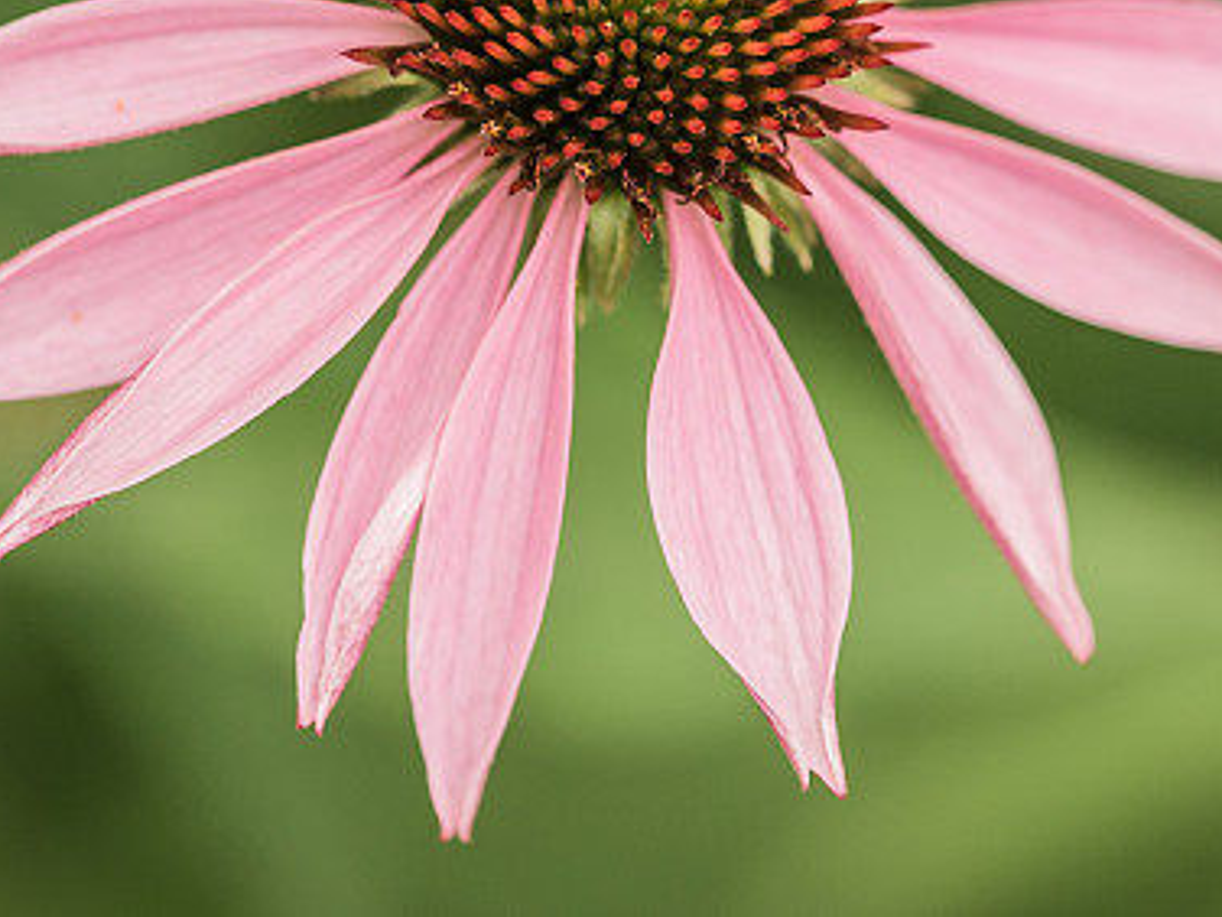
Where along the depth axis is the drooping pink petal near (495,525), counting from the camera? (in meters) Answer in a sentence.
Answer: The drooping pink petal near (495,525) appears at a camera distance of 0.227 meters.
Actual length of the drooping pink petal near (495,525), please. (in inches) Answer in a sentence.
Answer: A ruler laid along the drooping pink petal near (495,525) would read about 1.5 inches.
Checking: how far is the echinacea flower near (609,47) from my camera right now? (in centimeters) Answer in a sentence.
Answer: The distance from the camera to the echinacea flower near (609,47) is 24.7 centimeters.
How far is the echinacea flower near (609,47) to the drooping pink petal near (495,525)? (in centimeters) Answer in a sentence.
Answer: A string stretched from the echinacea flower near (609,47) to the drooping pink petal near (495,525) would measure 3.4 centimeters.
